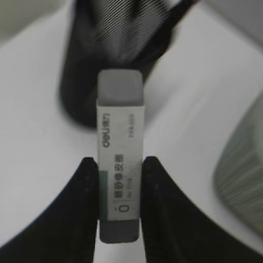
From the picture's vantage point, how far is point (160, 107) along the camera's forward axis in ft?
1.04

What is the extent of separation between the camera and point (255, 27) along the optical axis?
0.39 metres

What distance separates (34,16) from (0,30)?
0.04 metres

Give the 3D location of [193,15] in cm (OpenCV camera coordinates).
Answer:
(7.9, -14.7, 39.3)

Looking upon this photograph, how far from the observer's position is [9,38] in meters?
0.31

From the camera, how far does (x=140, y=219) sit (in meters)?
0.12

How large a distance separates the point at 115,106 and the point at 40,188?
18.2 cm

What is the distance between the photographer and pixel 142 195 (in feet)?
0.37

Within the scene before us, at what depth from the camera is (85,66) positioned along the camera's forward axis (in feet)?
0.74

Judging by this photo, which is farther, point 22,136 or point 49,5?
point 49,5

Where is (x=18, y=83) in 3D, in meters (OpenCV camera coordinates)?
(-0.107, -0.046, 0.291)

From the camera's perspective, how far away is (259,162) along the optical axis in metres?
0.22

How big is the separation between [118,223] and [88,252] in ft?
0.08

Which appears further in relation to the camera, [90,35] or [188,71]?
[188,71]

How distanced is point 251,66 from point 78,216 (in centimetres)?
34.7

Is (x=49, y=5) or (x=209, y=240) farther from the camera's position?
(x=49, y=5)

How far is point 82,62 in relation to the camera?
224mm
